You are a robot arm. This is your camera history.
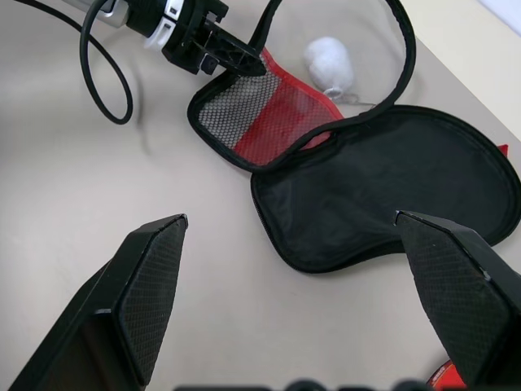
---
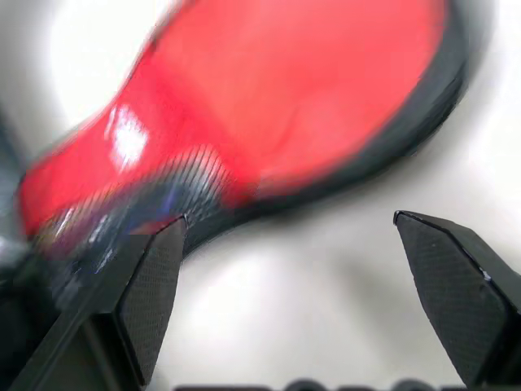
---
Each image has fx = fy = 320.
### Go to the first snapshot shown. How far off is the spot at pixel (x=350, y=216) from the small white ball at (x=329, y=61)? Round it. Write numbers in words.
seven inches

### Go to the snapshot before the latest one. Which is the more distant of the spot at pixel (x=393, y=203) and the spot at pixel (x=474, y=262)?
the spot at pixel (x=393, y=203)

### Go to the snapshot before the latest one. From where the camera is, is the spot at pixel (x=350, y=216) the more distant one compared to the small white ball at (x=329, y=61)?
no

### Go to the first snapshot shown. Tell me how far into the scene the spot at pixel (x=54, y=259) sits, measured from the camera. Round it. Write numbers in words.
ten inches

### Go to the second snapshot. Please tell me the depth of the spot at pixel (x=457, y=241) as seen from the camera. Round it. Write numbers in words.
three inches

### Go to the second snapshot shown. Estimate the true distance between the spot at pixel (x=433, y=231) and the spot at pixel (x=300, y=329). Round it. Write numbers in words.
three inches

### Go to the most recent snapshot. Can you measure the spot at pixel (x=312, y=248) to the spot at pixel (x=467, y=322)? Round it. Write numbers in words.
three inches

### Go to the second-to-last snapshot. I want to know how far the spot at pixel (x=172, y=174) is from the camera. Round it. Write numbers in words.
eleven inches

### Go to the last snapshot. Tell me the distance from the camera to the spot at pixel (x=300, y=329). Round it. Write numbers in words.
six inches

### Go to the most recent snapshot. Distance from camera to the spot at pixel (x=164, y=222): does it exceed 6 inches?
no

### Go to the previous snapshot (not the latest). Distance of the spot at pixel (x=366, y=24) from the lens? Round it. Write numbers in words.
seventeen inches

